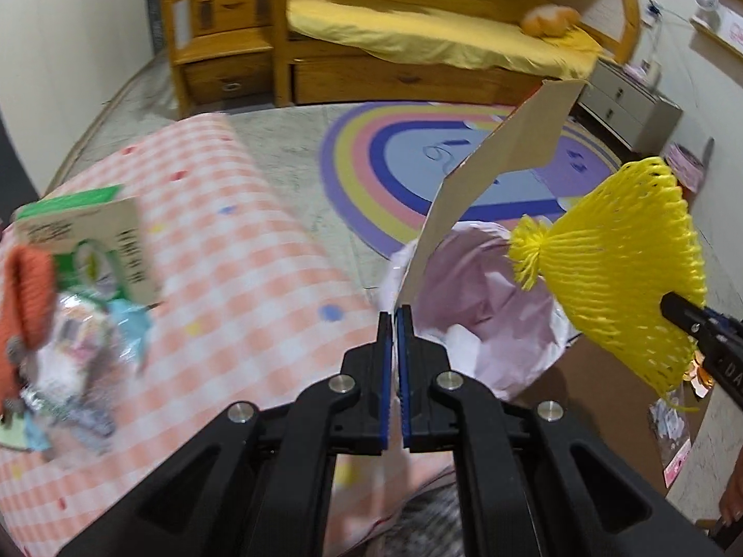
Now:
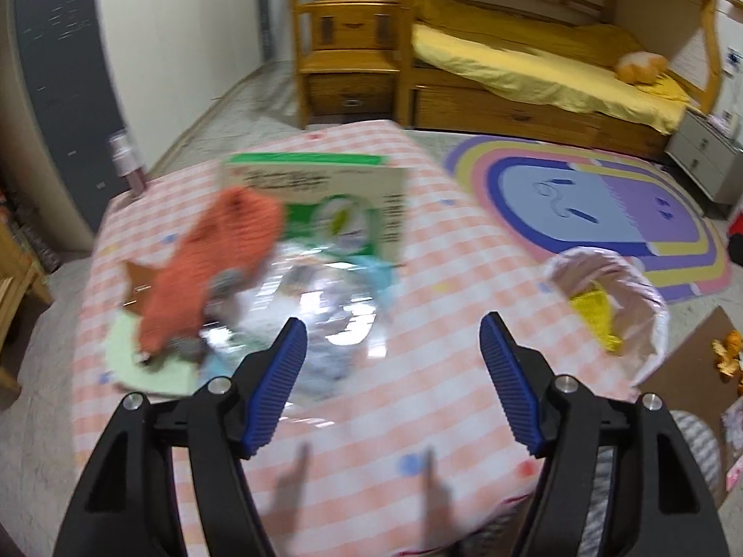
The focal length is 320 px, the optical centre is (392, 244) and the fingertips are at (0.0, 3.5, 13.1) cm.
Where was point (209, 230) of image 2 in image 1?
[5, 295]
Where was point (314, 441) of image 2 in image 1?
[104, 494]
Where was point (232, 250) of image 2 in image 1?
[20, 313]
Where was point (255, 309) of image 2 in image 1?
[45, 368]
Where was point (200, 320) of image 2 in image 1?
[16, 382]
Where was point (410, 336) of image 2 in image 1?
[160, 391]
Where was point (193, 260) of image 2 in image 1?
[3, 324]
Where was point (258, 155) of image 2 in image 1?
[38, 205]
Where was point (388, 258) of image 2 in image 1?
[140, 300]
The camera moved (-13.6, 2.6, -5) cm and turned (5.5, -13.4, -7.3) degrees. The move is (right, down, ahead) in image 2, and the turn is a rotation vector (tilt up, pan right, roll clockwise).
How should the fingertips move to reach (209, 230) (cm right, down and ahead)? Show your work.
Same point in image 1: (5, 295)
Lens distortion: too large to triangulate
Depth by eye ≈ 21.0 cm
Right of the camera ≈ -13.6 cm
Down from the camera ≈ -1.1 cm
From the fingertips = (right, down, depth) − fingertips = (-13.6, -1.1, 21.0) − (0.0, 3.5, 13.1) = (-13.6, -4.6, 7.9) cm
Between the fingers? no
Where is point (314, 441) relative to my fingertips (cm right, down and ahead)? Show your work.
Same point in image 1: (104, 494)
Lens distortion: too large to triangulate
Depth by eye ≈ 16.6 cm
Right of the camera ≈ -4.8 cm
Down from the camera ≈ 12.2 cm
From the fingertips = (right, down, depth) − fingertips = (-4.8, 12.2, 16.6) − (0.0, 3.5, 13.1) = (-4.8, 8.7, 3.5) cm
Between the fingers? no
